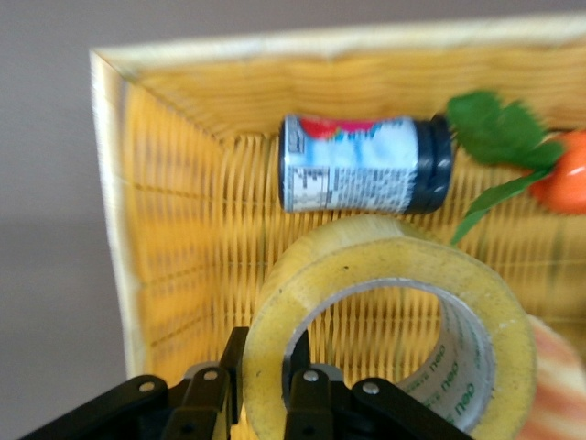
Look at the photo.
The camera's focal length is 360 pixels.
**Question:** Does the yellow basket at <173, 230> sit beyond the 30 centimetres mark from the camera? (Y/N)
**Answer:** N

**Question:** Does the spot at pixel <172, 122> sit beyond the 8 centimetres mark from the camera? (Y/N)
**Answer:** Y

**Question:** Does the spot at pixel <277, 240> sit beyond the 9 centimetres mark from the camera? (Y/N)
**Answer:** Y

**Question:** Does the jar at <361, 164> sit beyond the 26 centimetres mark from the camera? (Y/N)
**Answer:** N

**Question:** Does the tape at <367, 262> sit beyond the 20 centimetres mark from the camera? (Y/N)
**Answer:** N

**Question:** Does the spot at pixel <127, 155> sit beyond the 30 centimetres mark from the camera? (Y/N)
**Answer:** N

